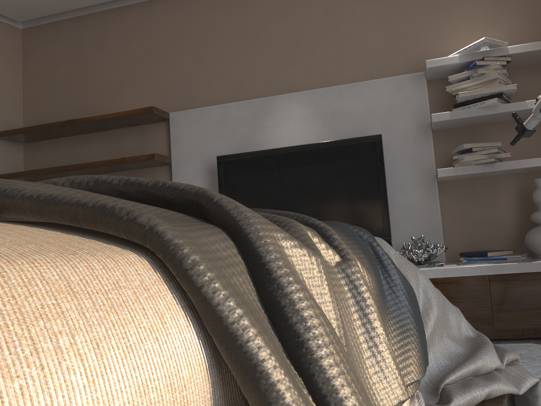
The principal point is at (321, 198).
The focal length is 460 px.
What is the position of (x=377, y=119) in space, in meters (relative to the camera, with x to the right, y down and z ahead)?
(0.36, -0.51, 2.98)

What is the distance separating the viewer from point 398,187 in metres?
2.91

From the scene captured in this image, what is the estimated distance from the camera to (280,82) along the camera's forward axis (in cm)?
321

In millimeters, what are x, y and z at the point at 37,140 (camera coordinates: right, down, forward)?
(-2219, -453, 3628)

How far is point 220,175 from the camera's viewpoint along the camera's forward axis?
3.06 metres

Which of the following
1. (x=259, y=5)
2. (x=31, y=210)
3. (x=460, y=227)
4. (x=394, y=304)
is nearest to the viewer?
(x=31, y=210)

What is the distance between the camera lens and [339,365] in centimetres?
39

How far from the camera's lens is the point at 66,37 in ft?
12.1

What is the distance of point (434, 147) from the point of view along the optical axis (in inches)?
115

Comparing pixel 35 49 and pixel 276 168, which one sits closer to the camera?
pixel 276 168

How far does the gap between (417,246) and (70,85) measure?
9.59 feet

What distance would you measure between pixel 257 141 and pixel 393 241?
3.72 feet

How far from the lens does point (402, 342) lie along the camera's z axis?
0.67 meters

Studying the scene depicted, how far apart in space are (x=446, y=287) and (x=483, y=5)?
1.79 meters

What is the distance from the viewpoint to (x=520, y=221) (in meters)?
2.77

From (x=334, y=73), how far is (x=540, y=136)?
1.35m

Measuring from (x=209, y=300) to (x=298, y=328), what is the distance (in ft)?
0.28

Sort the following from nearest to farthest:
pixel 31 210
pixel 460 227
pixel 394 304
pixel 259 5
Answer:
pixel 31 210, pixel 394 304, pixel 460 227, pixel 259 5

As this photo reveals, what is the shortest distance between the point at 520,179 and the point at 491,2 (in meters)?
1.13

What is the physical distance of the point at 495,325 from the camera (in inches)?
92.0

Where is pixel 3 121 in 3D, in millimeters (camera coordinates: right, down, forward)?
(-2444, -588, 3571)

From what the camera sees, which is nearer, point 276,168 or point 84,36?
point 276,168

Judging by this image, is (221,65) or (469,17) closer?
(469,17)
